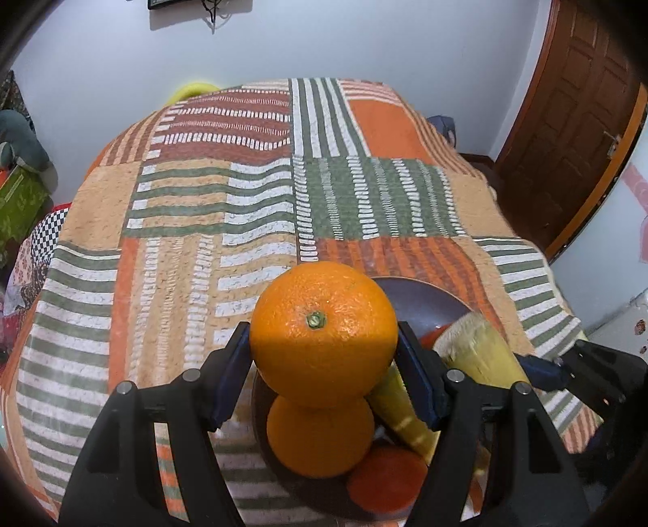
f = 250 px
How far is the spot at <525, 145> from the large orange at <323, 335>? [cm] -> about 209.5 cm
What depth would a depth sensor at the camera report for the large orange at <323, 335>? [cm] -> about 8.4 cm
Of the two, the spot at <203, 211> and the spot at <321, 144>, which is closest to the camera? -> the spot at <203, 211>
